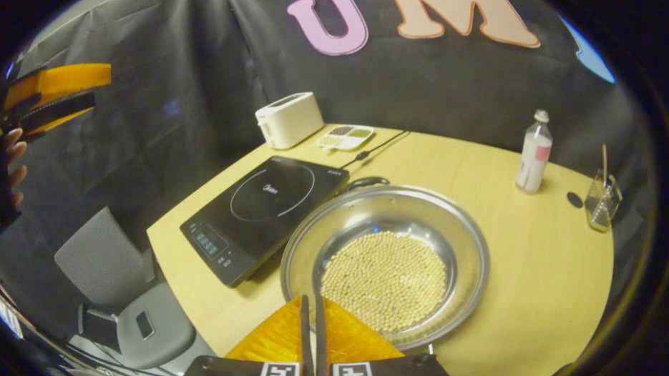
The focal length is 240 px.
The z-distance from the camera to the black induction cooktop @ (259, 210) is 17.0 inches.
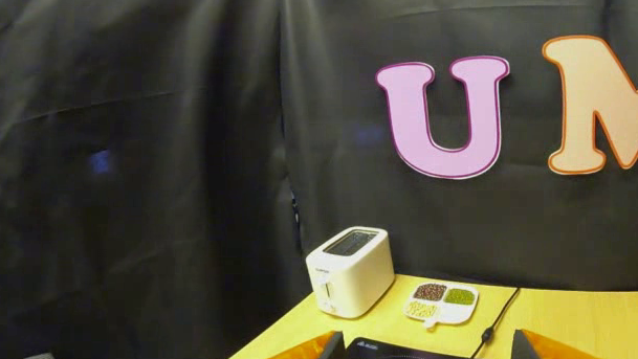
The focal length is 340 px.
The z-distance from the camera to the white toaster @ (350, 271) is 25.6 inches.
